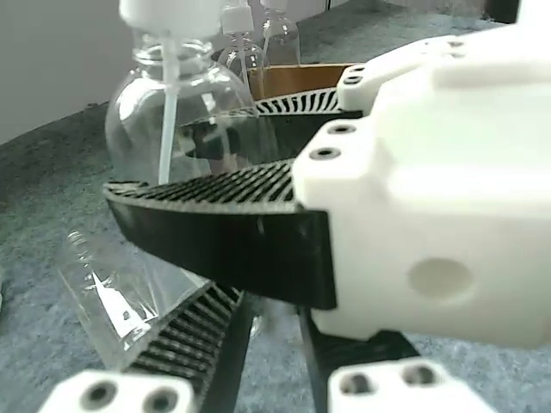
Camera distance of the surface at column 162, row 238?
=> Approximately 86 mm.
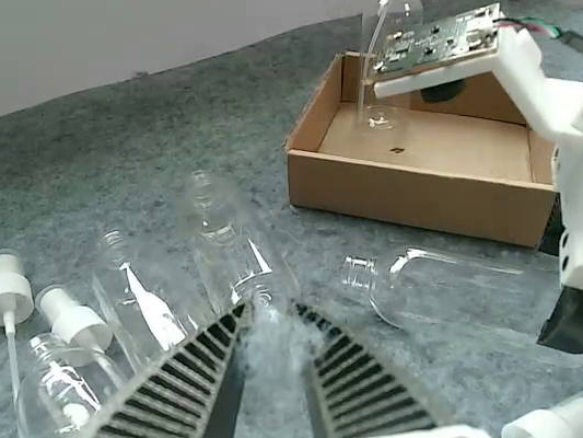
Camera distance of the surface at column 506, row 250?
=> Approximately 286 mm.
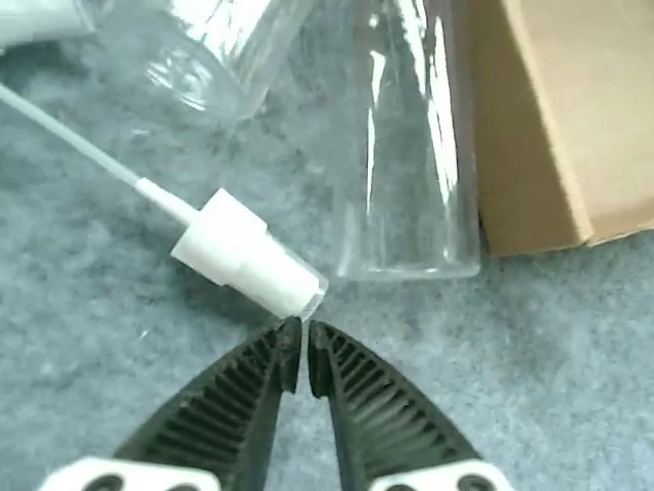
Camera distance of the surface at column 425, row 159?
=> Approximately 162 mm.
